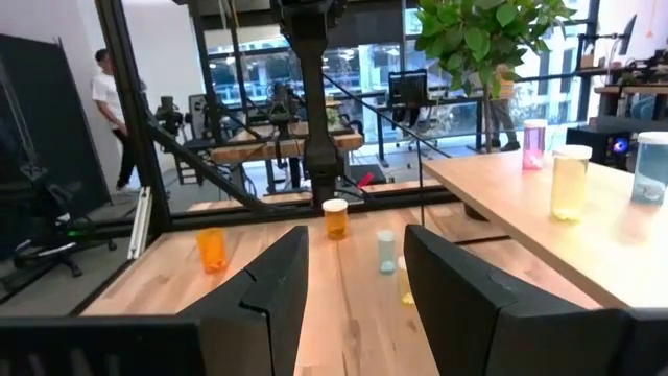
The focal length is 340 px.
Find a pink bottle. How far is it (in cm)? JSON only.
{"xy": [534, 125], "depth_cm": 42.1}
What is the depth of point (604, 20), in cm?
334.6
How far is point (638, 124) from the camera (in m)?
3.105
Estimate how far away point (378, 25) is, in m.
3.053
